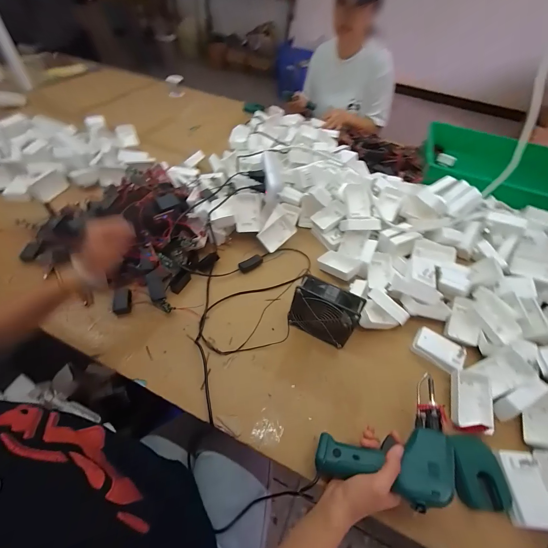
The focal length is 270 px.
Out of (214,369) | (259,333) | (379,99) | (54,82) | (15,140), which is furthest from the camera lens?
(54,82)

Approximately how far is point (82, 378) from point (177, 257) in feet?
1.466

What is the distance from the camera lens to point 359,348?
533 mm

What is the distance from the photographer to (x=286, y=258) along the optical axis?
674 mm

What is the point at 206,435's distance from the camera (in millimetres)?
565

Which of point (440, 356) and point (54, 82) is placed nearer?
point (440, 356)

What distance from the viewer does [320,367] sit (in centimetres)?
50.4

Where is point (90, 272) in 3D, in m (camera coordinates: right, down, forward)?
(-0.290, -0.003, 0.433)

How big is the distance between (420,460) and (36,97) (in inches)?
66.98

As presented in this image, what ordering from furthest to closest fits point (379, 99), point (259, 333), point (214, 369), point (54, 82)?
point (54, 82)
point (379, 99)
point (259, 333)
point (214, 369)

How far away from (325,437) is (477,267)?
534 millimetres

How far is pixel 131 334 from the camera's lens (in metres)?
0.513

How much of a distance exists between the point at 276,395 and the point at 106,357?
1.012ft

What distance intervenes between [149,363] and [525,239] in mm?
871

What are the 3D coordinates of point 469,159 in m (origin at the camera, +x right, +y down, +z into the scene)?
(0.800, -0.467, 1.120)

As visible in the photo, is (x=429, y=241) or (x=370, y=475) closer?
(x=370, y=475)

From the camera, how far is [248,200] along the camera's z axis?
0.679 m

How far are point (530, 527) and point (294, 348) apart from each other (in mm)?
395

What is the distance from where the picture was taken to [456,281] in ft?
1.855

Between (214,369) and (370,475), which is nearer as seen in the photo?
(370,475)

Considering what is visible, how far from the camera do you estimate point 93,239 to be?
411 millimetres

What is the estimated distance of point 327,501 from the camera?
13.84 inches

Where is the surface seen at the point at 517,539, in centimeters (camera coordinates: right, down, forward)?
(32.7, 35.6, 36.8)
